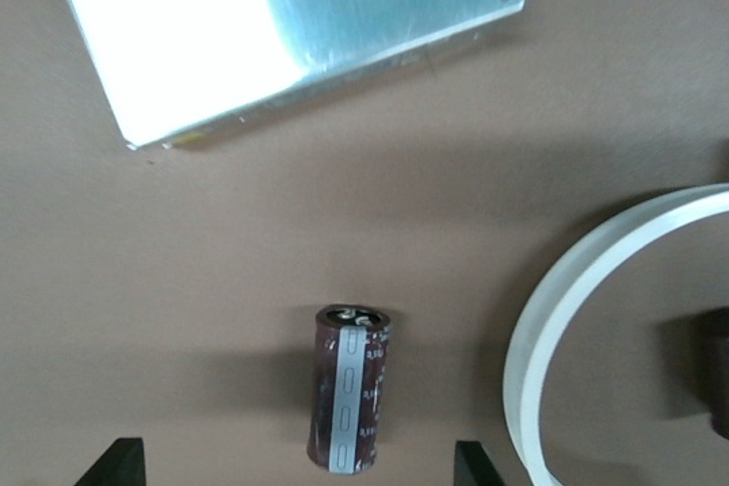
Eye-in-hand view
<question>Suppose the white curved clip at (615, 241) and a cup placed at the exact middle of the image trade positions. Which way does the white curved clip travel, left or right?</question>
<answer>left</answer>
<question>If a grasp were aimed at the exact centre of this view, on which side of the white curved clip would the gripper close, right or left?</question>
<answer>left</answer>
<question>Scanning this photo from top to bottom, which do you reach first, the white curved clip or the dark electrolytic capacitor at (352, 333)?</question>
<answer>the white curved clip</answer>
